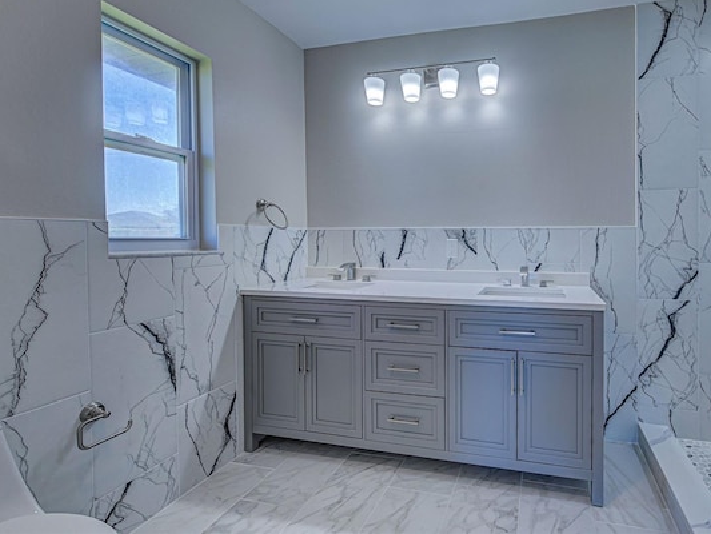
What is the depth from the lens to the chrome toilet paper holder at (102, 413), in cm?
156.2
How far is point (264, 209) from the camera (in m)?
2.68
